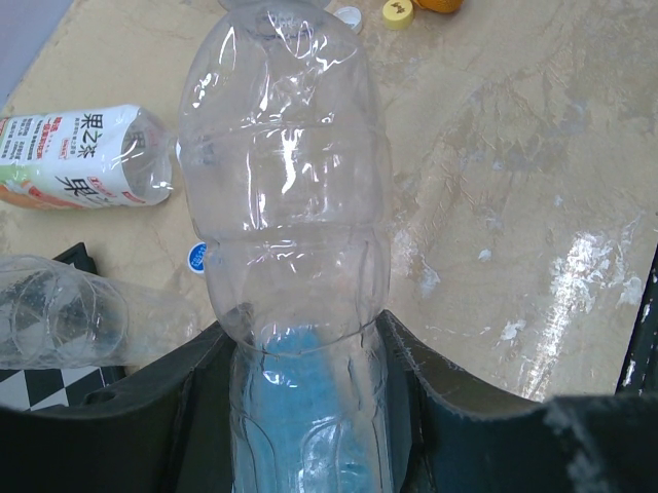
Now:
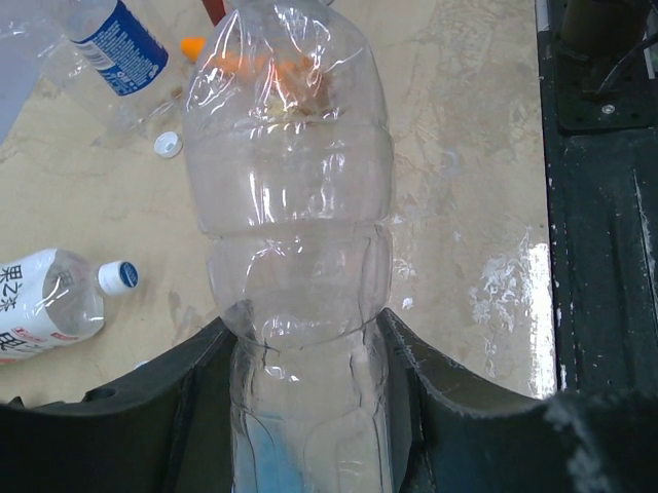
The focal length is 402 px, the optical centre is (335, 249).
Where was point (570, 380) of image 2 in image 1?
[635, 377]
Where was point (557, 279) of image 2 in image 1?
[656, 274]
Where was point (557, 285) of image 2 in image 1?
[655, 280]
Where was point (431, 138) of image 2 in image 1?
[560, 84]
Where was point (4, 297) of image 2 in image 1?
[84, 143]
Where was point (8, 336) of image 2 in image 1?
[83, 183]
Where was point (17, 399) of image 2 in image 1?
[82, 244]
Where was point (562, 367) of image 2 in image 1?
[632, 363]
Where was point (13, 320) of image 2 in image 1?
[90, 169]
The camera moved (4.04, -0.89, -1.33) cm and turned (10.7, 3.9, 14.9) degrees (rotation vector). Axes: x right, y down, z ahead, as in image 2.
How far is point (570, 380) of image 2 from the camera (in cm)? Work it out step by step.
Same point in image 1: (635, 377)
Lens distortion: small
With the camera's turn undone = (635, 377) rotated by (-10.7, -3.9, -14.9) degrees = (643, 374)
Parallax in x = 643 - 570 = 73 px
Pixels from centre = 643 - 335 = 308 px
Depth = (focal length × move right - pixels from centre × move ahead) / parallax = (402 × 4.04 - 308 × (-1.33)) / 73 = (1624.08 - (-409.64)) / 73 = 2033.72 / 73 = 27.9 cm
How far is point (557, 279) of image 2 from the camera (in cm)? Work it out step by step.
Same point in image 1: (656, 274)
Lens distortion: small
With the camera's turn undone = (656, 274) rotated by (-10.7, -3.9, -14.9) degrees = (622, 269)
Parallax in x = 622 - 557 = 65 px
Pixels from centre = 622 - 335 = 287 px
Depth = (focal length × move right - pixels from centre × move ahead) / parallax = (402 × 4.04 - 287 × (-1.33)) / 65 = (1624.08 - (-381.71)) / 65 = 2005.79 / 65 = 30.9 cm
